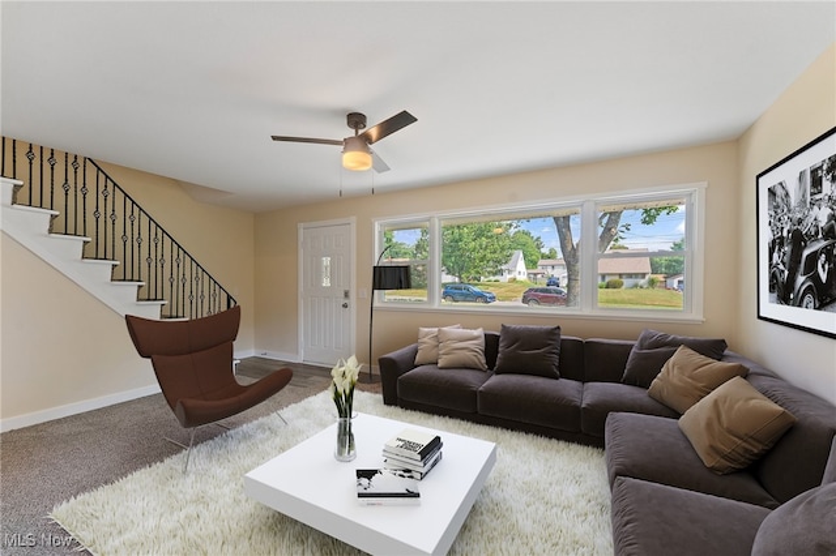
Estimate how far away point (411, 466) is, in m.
1.725
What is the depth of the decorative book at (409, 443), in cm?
177.0
